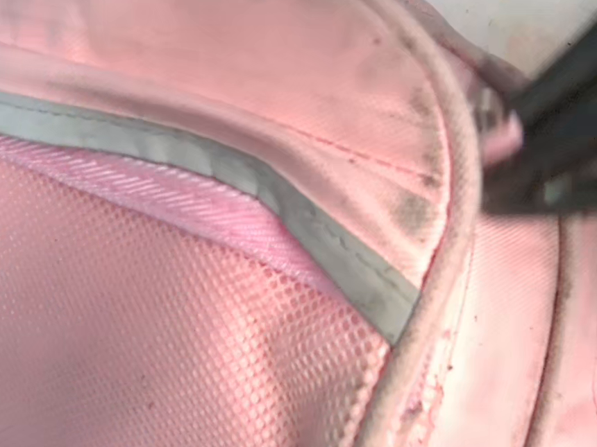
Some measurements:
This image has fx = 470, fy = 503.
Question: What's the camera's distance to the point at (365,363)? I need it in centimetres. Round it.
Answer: 8 cm

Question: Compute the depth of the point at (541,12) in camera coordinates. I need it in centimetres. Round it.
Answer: 30 cm

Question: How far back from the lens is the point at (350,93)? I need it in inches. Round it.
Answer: 3 in

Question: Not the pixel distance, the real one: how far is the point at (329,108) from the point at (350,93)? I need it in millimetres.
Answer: 5 mm

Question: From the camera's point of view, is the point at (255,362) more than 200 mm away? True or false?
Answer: false

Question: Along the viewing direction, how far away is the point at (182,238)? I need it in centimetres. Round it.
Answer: 10 cm

